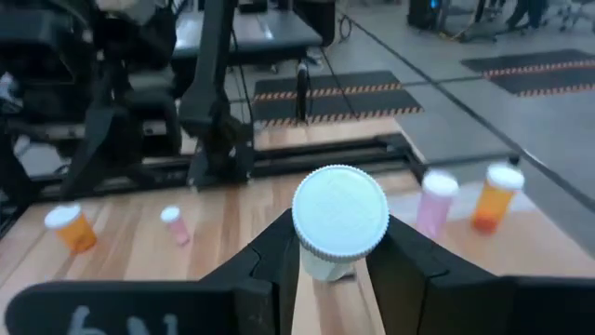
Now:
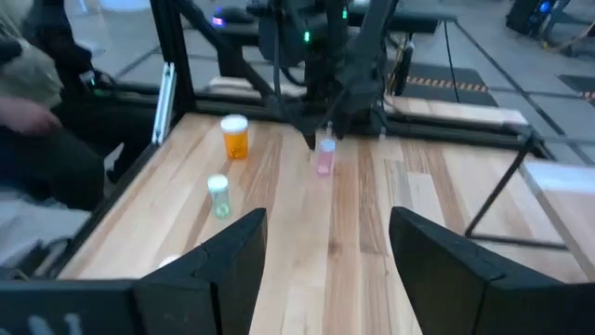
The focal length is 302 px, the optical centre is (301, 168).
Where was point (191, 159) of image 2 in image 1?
[24, 265]
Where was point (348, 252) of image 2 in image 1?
out of view
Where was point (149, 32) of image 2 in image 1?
hidden
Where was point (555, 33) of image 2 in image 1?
[449, 24]
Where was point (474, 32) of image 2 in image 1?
[382, 35]
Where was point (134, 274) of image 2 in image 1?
out of view
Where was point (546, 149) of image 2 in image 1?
[413, 154]
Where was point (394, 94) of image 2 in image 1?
[299, 116]
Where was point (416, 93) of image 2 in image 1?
[338, 103]
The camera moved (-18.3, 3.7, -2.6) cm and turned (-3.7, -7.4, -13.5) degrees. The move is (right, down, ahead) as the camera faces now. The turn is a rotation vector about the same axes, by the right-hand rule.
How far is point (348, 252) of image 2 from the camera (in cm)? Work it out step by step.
Same point in image 1: out of view, so can't triangulate
Depth ≈ 40.9 cm
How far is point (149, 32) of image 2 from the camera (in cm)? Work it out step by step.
Same point in image 1: hidden, so can't triangulate
Depth ≈ 344.7 cm
